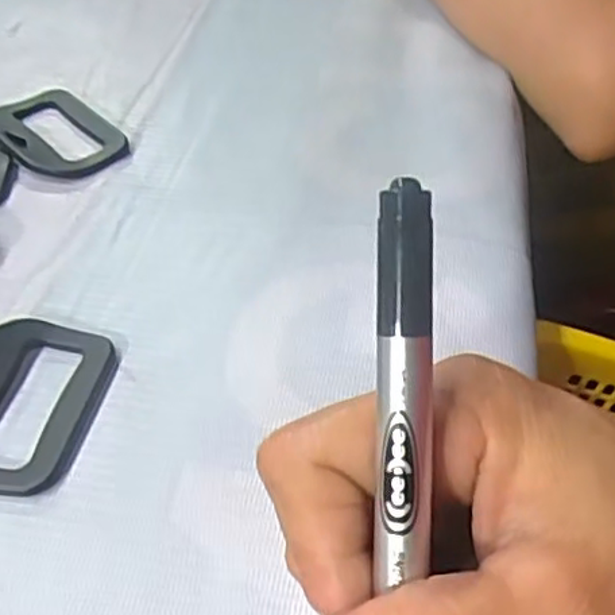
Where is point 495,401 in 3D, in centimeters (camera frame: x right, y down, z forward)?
(3.6, 1.8, 15.2)

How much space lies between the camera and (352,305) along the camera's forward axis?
27.0 centimetres

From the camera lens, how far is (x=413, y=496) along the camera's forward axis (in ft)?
0.47

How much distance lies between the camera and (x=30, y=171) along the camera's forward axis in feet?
1.05

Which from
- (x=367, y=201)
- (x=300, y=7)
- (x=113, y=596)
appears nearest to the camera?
(x=113, y=596)

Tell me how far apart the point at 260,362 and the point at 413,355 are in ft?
0.39

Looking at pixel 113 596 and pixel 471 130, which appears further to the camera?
pixel 471 130

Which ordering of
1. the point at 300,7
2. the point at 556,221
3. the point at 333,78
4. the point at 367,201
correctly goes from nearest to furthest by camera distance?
1. the point at 367,201
2. the point at 333,78
3. the point at 300,7
4. the point at 556,221

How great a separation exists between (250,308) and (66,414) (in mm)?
69

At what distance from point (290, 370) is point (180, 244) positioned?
7.1 cm

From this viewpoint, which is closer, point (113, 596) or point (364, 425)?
point (364, 425)

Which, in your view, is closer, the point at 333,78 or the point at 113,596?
the point at 113,596

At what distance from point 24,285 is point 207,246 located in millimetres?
64

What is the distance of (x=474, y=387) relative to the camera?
0.15 metres

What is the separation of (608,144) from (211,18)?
0.20 metres

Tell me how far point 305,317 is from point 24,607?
122 millimetres

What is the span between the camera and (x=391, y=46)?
1.305 feet

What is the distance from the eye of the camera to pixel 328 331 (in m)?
0.26

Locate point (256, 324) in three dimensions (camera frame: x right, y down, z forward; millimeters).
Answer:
(-17, 6, 266)

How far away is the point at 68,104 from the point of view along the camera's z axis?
1.164 ft

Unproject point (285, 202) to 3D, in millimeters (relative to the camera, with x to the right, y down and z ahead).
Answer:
(-8, -40, 312)

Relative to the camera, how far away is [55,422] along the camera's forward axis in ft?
0.78

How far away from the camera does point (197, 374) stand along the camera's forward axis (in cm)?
25.0
